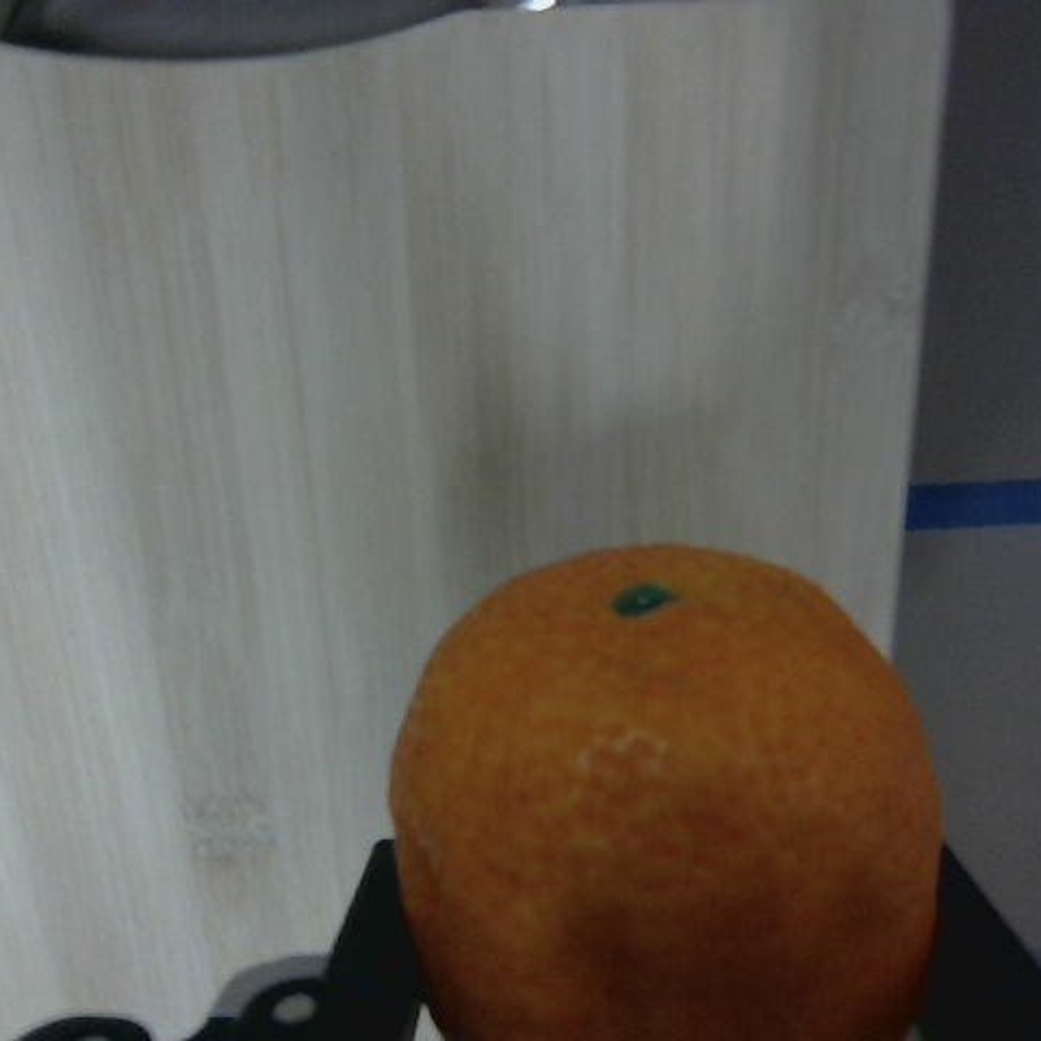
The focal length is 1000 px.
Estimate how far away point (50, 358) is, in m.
0.187
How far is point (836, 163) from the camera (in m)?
0.185
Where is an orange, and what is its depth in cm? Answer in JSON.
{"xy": [666, 803], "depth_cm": 11.1}
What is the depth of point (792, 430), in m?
0.202
